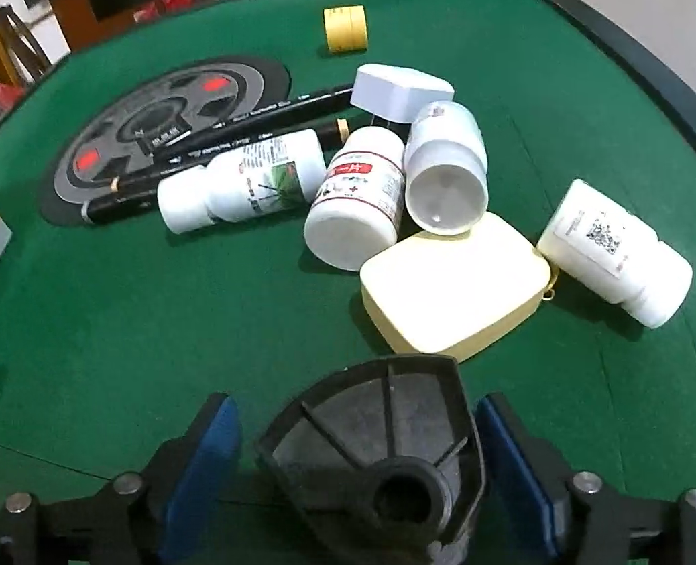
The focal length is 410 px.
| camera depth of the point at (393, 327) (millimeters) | 128 |
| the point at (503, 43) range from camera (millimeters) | 296 |
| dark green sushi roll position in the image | no dark green sushi roll in view |
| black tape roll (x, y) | no black tape roll visible |
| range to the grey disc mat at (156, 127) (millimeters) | 279 |
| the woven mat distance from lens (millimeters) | not in view |
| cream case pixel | (454, 283) |
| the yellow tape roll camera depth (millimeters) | 284 |
